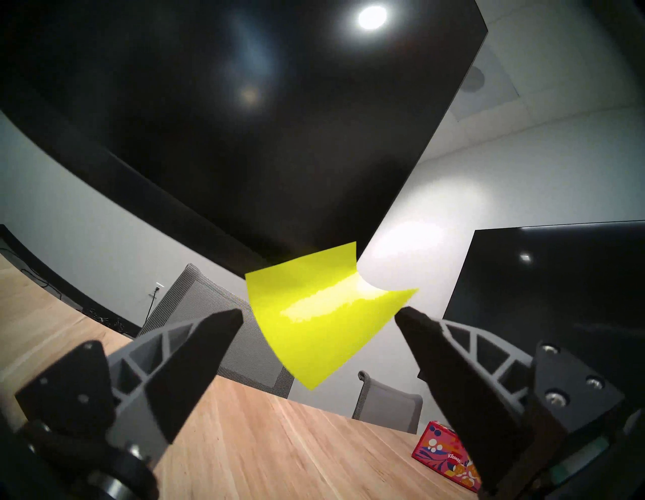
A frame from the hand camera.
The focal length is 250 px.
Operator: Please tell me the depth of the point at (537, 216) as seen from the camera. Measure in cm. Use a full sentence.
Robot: The range from the camera to the point at (537, 216) is 128.3 cm.
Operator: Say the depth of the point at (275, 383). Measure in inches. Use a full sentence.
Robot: The point at (275, 383) lies at roughly 28.5 in from the camera.
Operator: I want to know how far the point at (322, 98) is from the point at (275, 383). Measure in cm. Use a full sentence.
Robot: Measured in 3D, the distance from the point at (322, 98) to the point at (275, 383) is 79.3 cm.
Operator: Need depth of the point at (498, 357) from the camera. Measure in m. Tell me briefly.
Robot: The point at (498, 357) sits 0.070 m from the camera.
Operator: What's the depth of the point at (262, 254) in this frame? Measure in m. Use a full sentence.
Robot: Looking through the camera, the point at (262, 254) is about 0.123 m away.
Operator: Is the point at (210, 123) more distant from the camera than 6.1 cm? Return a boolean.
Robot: True
